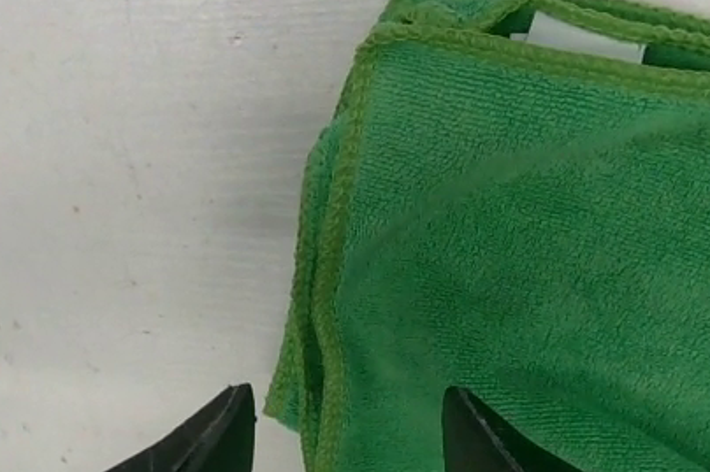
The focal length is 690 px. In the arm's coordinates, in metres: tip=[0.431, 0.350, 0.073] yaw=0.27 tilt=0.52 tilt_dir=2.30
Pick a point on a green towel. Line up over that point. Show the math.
Green towel: pixel (645, 255)
Where the gripper would land: (388, 318)
Gap right in the picture ≈ 0.064 m
Gap up in the picture ≈ 0.022 m
Picture right, in the arm's axes = (cos(yaw), sin(yaw)) = (cos(0.27), sin(0.27)) = (0.964, 0.267)
Picture up, in the arm's axes = (-sin(yaw), cos(yaw)) = (-0.267, 0.964)
Move = gap right × picture right + gap up × picture up = 0.064 × (0.964, 0.267) + 0.022 × (-0.267, 0.964) = (0.056, 0.038) m
Target = tip + move = (0.431, 0.350) + (0.056, 0.038) = (0.487, 0.388) m
Distance to move = √(0.056² + 0.038²) = 0.068 m
Lined up already (within 0.02 m)? 0.068 ≥ 0.02, so no
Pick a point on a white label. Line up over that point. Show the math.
White label: pixel (552, 34)
Where the gripper would land: (388, 318)
Gap right in the picture ≈ 0.035 m
Gap up in the picture ≈ 0.073 m
Picture right, in the arm's axes = (cos(yaw), sin(yaw)) = (cos(0.27), sin(0.27)) = (0.964, 0.267)
Picture up, in the arm's axes = (-sin(yaw), cos(yaw)) = (-0.267, 0.964)
Move = gap right × picture right + gap up × picture up = 0.035 × (0.964, 0.267) + 0.073 × (-0.267, 0.964) = (0.014, 0.080) m
Target = tip + move = (0.431, 0.350) + (0.014, 0.080) = (0.445, 0.430) m
Distance to move = √(0.014² + 0.080²) = 0.081 m
Lined up already (within 0.02 m)? 0.081 ≥ 0.02, so no
